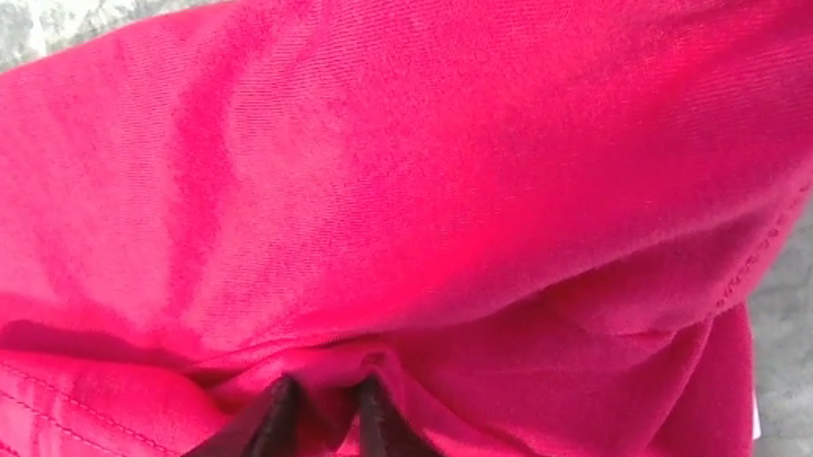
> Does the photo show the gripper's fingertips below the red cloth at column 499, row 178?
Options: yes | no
yes
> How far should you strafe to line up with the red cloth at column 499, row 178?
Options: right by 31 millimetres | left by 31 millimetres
right by 31 millimetres
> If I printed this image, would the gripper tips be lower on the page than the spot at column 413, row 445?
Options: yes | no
no
